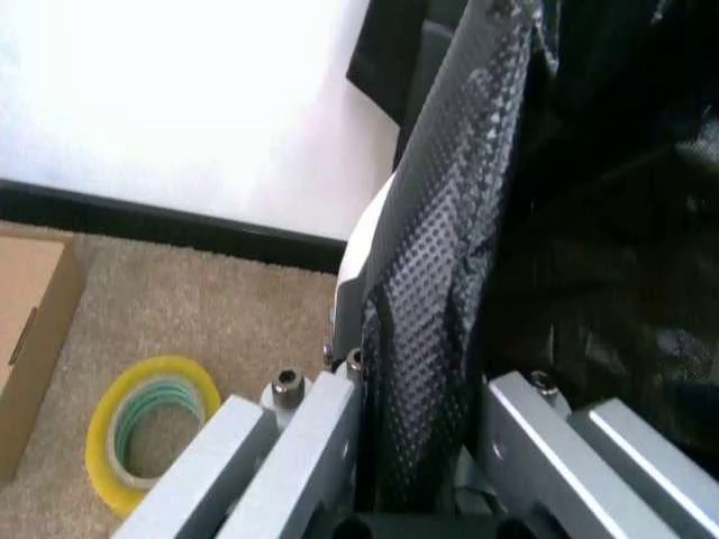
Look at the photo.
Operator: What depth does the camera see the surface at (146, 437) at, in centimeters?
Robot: 38.8
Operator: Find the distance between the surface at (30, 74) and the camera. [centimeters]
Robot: 36.9
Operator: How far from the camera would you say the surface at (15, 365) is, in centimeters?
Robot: 33.8
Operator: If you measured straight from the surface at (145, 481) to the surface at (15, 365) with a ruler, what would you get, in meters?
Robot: 0.149
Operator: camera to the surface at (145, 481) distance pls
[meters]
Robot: 0.333
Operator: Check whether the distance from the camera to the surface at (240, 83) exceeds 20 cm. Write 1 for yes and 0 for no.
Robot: 1
